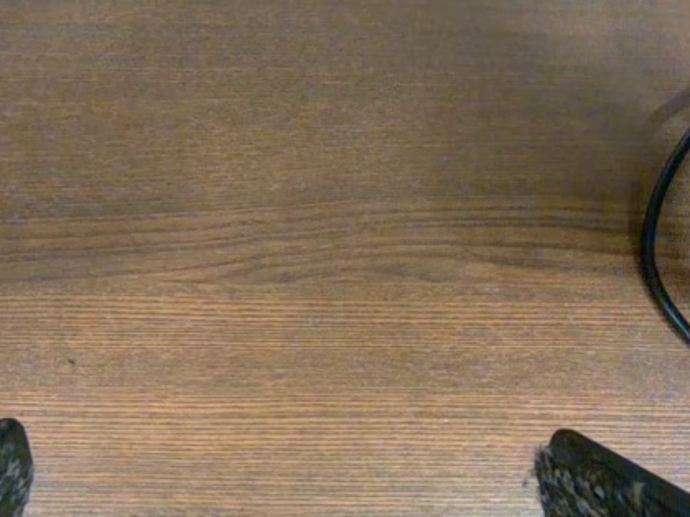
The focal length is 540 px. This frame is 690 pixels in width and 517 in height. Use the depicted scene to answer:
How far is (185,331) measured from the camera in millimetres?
243

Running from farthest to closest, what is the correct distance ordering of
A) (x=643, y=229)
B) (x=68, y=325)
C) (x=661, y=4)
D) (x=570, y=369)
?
(x=661, y=4) → (x=643, y=229) → (x=570, y=369) → (x=68, y=325)

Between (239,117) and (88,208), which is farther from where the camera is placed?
(239,117)

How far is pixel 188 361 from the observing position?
240mm

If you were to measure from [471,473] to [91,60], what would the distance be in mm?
280

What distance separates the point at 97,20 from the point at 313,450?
0.827ft

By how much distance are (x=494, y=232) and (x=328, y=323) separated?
3.74 inches

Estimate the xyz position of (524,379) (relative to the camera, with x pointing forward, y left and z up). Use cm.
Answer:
(25.5, -8.3, -5.6)

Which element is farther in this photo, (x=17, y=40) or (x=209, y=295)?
(x=17, y=40)

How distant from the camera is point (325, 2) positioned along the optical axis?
11.84 inches

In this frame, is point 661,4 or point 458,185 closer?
point 458,185

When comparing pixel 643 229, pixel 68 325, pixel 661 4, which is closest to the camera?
pixel 68 325

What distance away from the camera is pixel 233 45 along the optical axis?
0.287 metres

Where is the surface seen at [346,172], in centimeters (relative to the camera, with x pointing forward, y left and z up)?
(27.4, 0.0, 4.4)

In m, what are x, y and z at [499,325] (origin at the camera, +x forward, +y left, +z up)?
(0.261, -0.073, -0.032)

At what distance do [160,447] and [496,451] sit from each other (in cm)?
15.0

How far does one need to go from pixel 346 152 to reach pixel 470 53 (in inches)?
3.65

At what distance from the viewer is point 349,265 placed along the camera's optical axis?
261mm

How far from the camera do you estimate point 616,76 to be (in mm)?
307

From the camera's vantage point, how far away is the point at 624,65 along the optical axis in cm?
31.0

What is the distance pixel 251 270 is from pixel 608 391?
6.94 inches

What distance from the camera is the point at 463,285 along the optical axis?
0.264 metres

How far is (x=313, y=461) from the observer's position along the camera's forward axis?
0.769 ft
